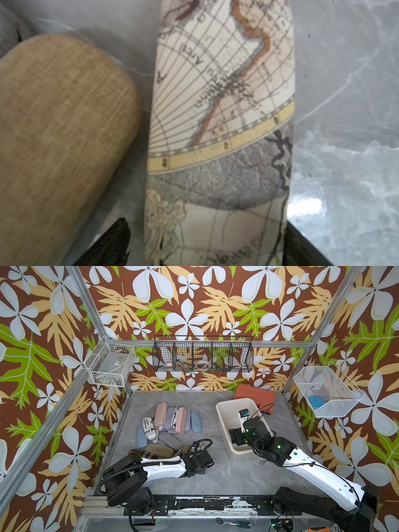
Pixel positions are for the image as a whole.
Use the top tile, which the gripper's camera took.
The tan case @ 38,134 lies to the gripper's left.
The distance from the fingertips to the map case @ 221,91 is 6.8 cm.
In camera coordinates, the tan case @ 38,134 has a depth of 7.0 cm.
